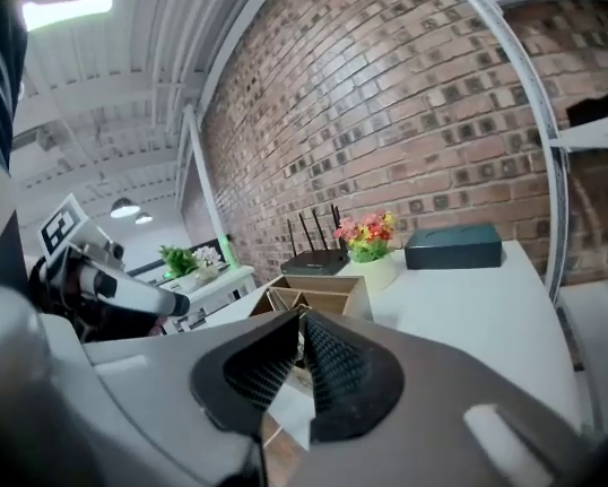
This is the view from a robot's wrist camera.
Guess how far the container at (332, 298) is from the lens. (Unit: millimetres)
249
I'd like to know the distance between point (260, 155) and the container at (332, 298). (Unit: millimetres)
990
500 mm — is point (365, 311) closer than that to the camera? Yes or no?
yes
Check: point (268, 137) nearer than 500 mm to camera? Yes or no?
no
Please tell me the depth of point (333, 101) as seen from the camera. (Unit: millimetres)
518
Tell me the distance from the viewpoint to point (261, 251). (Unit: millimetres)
1372
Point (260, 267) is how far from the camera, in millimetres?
1510
